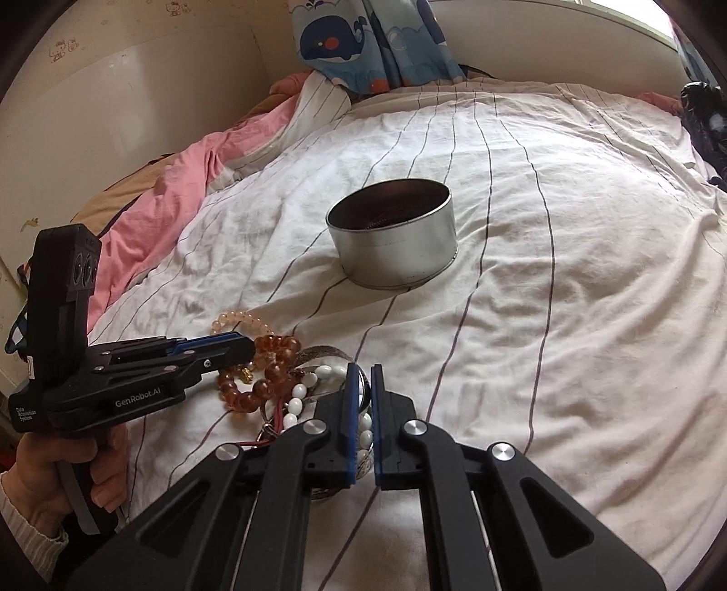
### Guess how far the point at (143, 222) is from the lens. (in inches)
about 13.4 inches

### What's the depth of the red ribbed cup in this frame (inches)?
can't see any red ribbed cup

### hey which is further back, the point at (204, 100) or the sheet seen at (568, 296)
the point at (204, 100)

